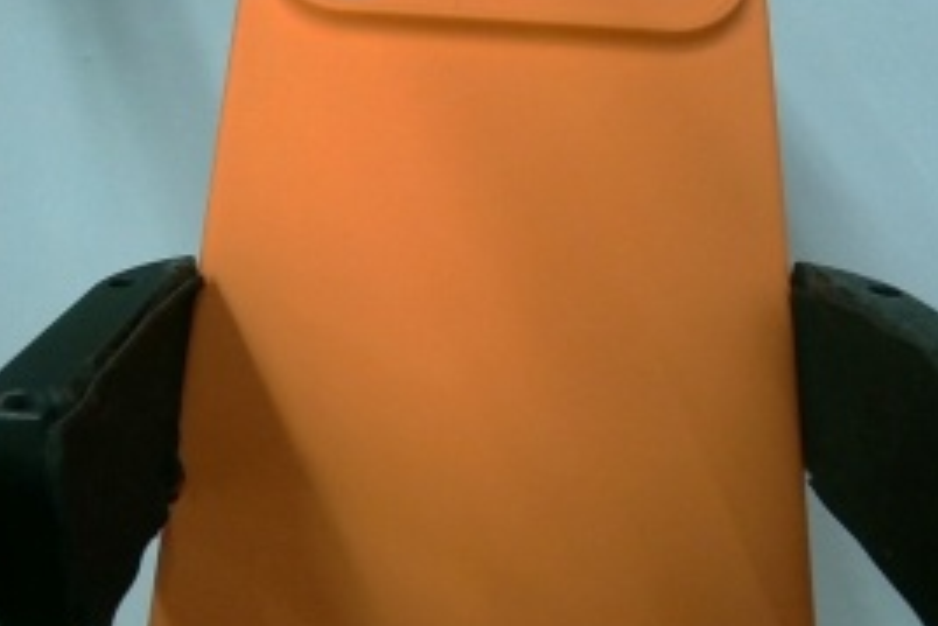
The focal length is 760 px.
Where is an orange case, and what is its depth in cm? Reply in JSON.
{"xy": [491, 435], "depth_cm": 8.0}
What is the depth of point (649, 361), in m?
0.082
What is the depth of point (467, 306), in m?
0.084
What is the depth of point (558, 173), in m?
0.088
